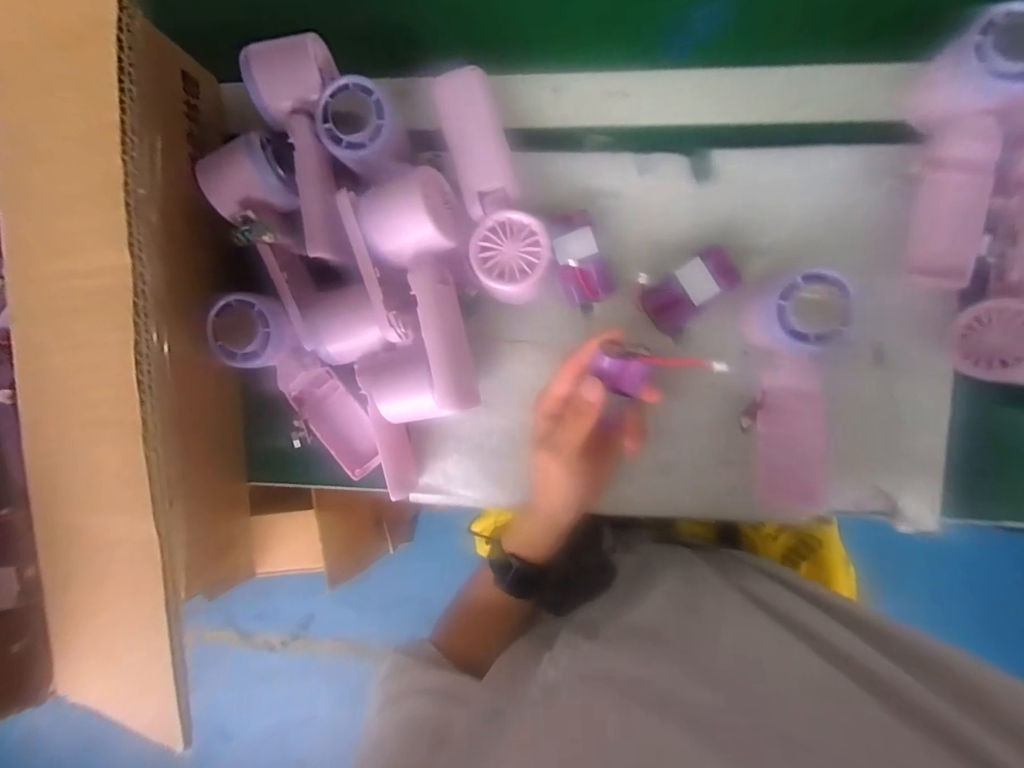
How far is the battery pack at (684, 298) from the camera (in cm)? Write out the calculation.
Edge pixels: (650, 321), (732, 260)
Actual size ≈ 7.6 cm
Size in the image = √((732 − 650)² + (321 − 260)²) = 102 px
Focal length ≈ 430 px
Depth = focal length × actual size / size in the image = 430 × 7.6 / 102 = 32.0 cm
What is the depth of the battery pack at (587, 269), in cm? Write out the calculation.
Edge pixels: (556, 221), (592, 311)
Actual size ≈ 7.3 cm
Size in the image = √((592 − 556)² + (311 − 221)²) = 97 px
Depth = focal length × actual size / size in the image = 430 × 7.3 / 97 = 32.4 cm
